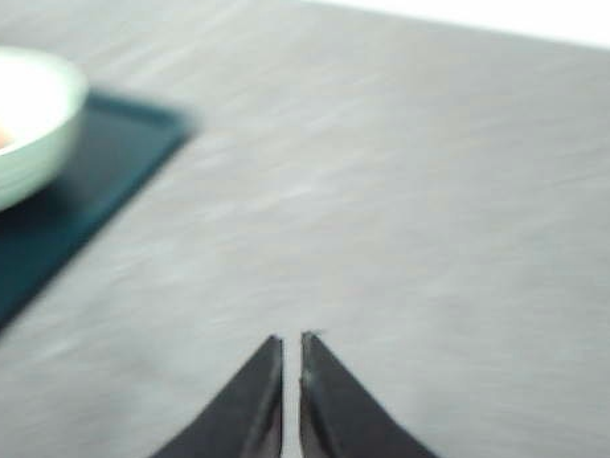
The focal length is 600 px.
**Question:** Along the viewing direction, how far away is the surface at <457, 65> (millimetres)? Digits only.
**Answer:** 588

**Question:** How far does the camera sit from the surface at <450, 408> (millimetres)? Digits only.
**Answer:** 277

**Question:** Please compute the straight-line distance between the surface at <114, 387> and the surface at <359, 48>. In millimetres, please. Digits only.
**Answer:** 440

